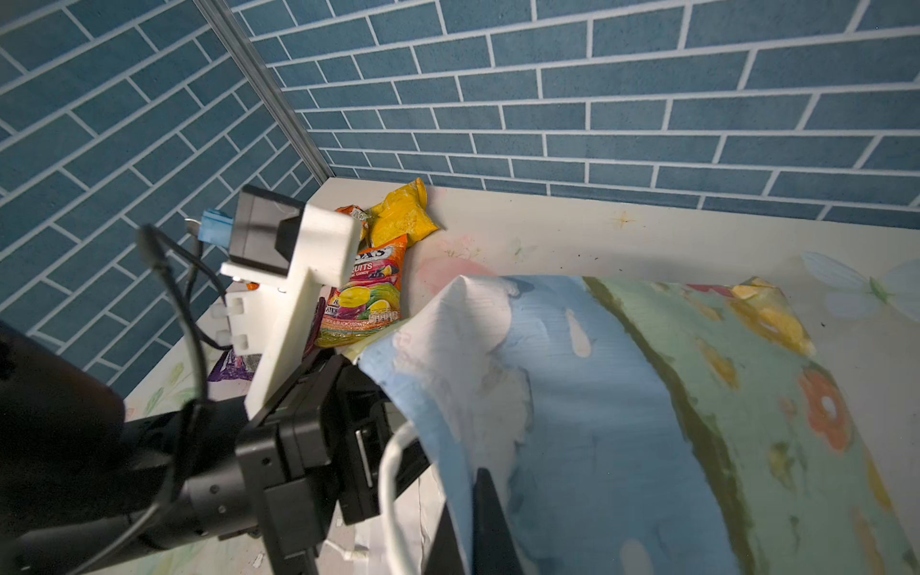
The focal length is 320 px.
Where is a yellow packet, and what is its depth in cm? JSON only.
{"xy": [397, 216], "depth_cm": 53.5}
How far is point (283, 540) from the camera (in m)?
0.123
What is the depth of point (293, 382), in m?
0.152
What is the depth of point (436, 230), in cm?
54.9
